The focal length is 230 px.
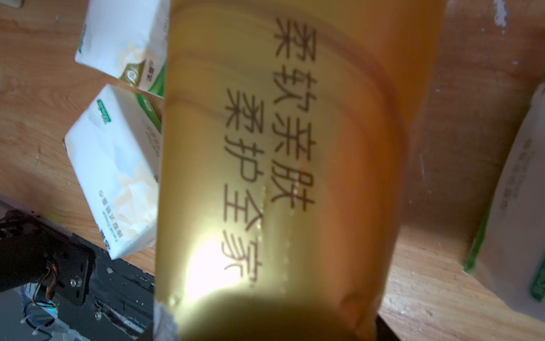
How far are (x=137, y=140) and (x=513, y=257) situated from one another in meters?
0.284

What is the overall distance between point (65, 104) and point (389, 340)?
1.449ft

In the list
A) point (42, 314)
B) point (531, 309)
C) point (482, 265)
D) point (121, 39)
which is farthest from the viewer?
point (42, 314)

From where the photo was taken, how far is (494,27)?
0.546 ft

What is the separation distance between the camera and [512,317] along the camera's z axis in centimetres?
15.9

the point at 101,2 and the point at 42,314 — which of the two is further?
the point at 42,314

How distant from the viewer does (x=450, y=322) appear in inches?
6.73

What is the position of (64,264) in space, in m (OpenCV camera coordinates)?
(-0.284, 0.120, 0.311)

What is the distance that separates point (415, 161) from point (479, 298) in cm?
10.2

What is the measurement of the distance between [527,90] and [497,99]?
0.055ft

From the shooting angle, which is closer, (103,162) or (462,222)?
(462,222)

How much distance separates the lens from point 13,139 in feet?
1.216

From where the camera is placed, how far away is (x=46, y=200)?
33.8 cm

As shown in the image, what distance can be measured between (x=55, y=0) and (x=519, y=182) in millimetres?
565

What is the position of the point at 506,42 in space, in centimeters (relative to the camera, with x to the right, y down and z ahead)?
(16.7, -8.5, 16.4)

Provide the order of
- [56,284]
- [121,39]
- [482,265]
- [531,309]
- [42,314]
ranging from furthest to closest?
[42,314] > [56,284] > [121,39] > [482,265] > [531,309]

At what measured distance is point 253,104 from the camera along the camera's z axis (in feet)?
0.176

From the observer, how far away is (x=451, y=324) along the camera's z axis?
17.1 cm

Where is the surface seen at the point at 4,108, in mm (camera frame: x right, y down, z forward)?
(-444, -96, 380)

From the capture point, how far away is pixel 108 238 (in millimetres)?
217

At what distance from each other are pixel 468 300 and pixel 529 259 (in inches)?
2.72

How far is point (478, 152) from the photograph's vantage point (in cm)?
16.8

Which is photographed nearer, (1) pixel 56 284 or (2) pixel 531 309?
(2) pixel 531 309
